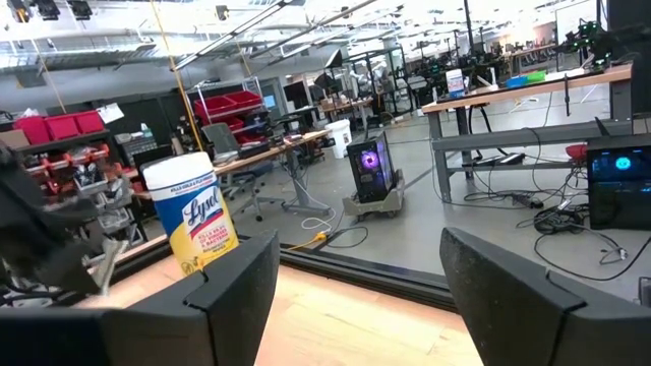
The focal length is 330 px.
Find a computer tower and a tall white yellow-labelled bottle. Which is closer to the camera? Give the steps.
Computer tower: pixel (369, 156), depth: about 250.7 cm
Tall white yellow-labelled bottle: pixel (181, 181), depth: about 50.3 cm
Comparison: 50.3 < 250.7
Closer: tall white yellow-labelled bottle
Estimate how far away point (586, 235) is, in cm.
178.9
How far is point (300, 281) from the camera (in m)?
0.489
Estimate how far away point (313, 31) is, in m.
4.818
